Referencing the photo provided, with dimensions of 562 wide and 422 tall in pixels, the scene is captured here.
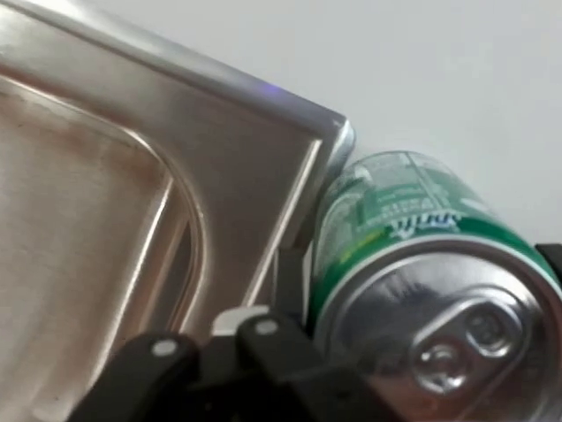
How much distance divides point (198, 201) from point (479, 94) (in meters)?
0.107

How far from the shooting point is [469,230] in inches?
5.15

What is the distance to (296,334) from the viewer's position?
0.394 feet

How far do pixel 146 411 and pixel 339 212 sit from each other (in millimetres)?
86

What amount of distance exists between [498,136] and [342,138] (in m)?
0.056

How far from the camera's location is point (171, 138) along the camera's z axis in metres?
0.232

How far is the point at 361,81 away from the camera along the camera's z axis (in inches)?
9.01

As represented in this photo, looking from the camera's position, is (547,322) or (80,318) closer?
(547,322)

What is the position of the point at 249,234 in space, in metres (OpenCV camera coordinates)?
(-0.011, 0.008, 0.235)

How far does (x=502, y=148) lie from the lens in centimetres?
22.9

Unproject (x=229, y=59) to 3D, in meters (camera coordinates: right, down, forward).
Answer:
(-0.018, -0.054, 0.231)

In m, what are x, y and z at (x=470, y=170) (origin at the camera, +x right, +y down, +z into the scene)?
(0.068, -0.015, 0.232)

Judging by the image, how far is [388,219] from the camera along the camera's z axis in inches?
5.61

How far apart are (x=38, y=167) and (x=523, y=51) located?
17.9 cm

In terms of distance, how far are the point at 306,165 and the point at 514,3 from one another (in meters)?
0.090

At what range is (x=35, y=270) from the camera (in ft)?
0.815

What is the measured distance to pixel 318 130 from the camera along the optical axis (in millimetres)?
227

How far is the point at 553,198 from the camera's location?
231mm

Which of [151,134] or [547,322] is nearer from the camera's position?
[547,322]

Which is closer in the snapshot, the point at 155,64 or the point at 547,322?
the point at 547,322
